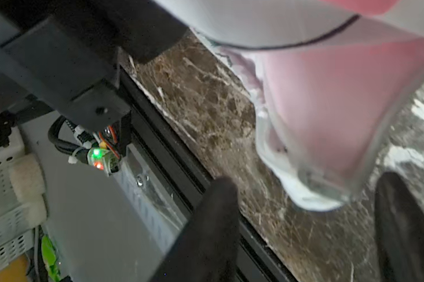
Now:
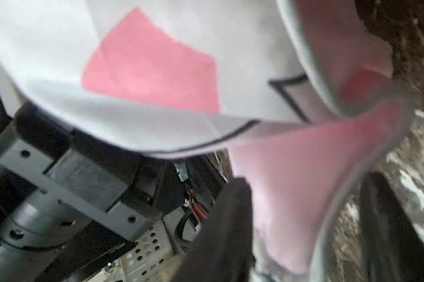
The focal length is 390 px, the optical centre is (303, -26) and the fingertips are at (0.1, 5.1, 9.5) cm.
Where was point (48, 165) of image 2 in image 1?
[10, 37]
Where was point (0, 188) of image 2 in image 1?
out of view
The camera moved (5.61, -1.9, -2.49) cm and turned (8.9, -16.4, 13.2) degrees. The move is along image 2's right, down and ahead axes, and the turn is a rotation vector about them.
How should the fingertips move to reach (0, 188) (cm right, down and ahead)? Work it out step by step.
Same point in image 1: out of view, so can't triangulate
Depth by eye ≈ 17.1 cm
Right of the camera ≈ -13.4 cm
Down from the camera ≈ 8.8 cm
Offset = (right, down, depth) - fingertips = (-13.4, 8.8, 17.1) - (0.1, 5.1, 9.5) = (-13.5, 3.7, 7.6) cm
Between the fingers? no
